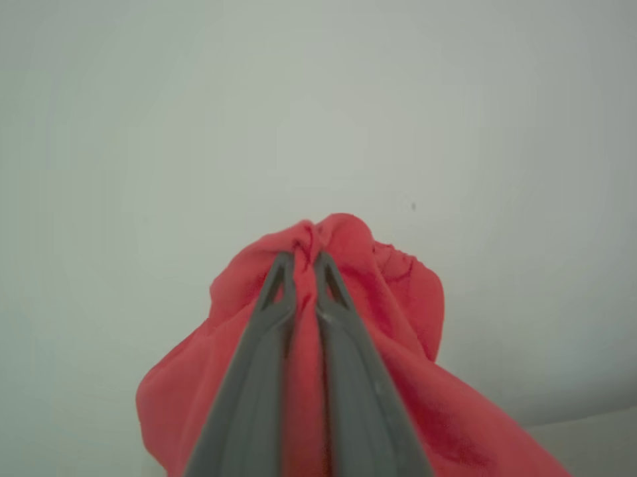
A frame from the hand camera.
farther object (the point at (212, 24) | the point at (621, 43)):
the point at (621, 43)
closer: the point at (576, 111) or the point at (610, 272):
the point at (576, 111)
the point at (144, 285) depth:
0.385m
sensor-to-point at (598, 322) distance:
0.468m
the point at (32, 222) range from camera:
0.347m
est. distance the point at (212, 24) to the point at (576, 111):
0.407m
